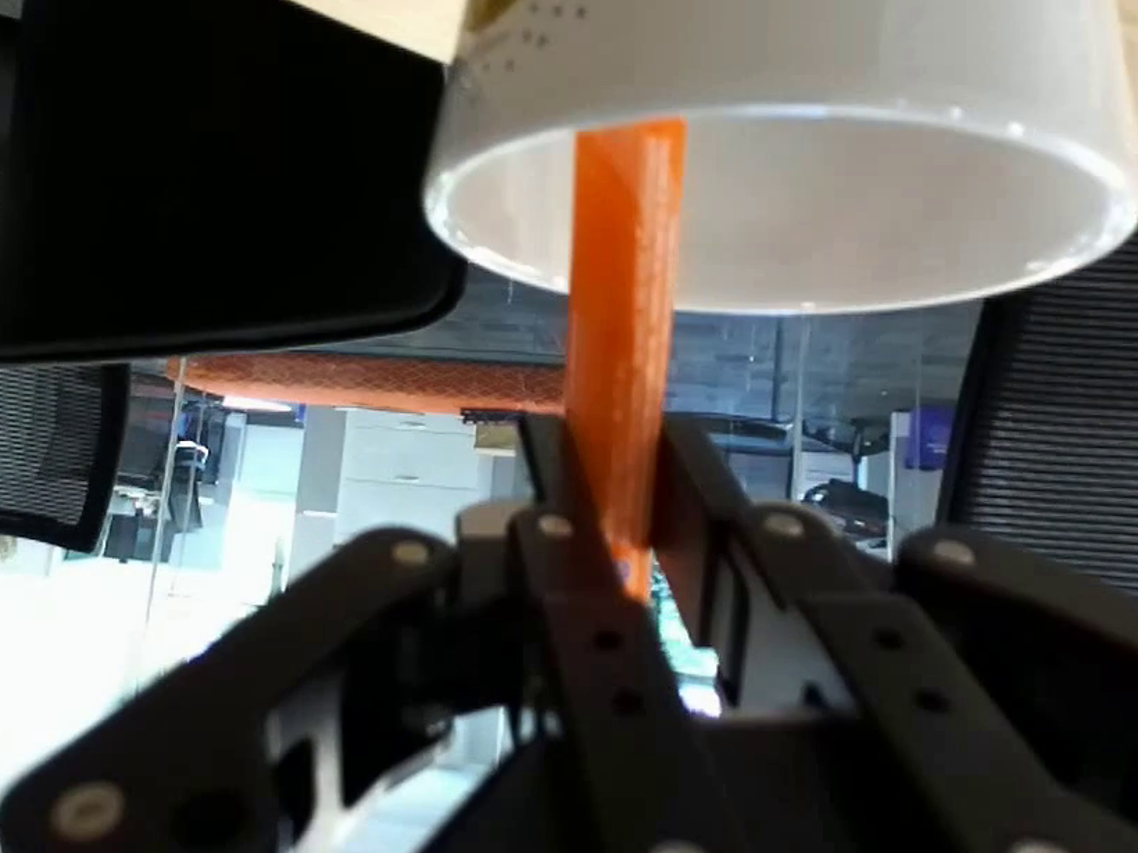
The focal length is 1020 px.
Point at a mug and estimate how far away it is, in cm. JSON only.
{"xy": [802, 32], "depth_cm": 10.4}
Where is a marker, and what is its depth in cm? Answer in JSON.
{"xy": [625, 294], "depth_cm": 14.4}
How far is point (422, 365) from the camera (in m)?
3.901
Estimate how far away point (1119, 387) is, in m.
0.784
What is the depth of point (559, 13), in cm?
11.9
